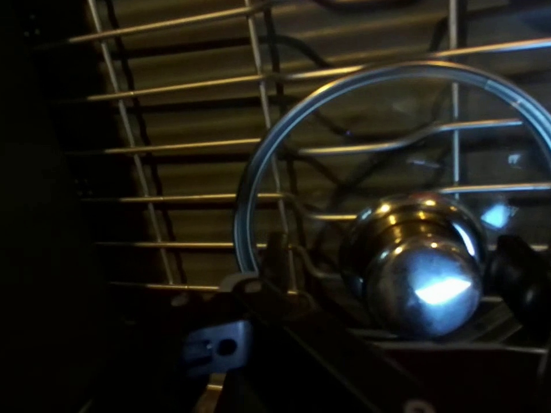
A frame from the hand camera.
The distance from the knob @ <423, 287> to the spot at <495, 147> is 9.8 cm.
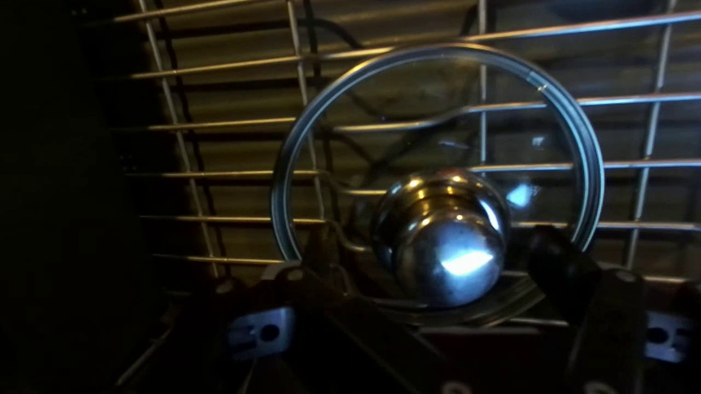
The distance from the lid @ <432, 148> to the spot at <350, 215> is 6.4 cm.
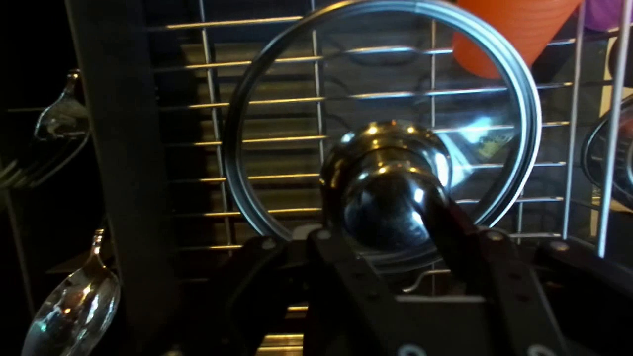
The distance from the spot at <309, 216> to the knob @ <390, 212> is 18.0 cm.
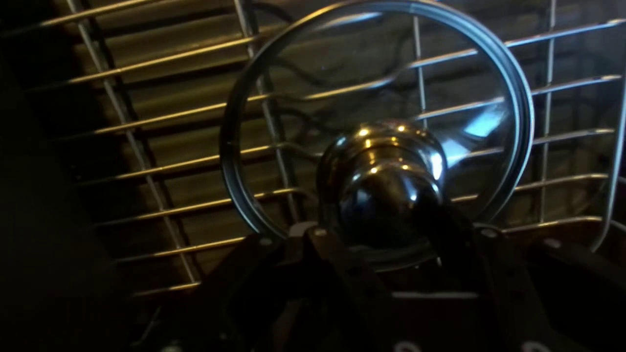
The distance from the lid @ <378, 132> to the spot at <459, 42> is 9.4 cm.
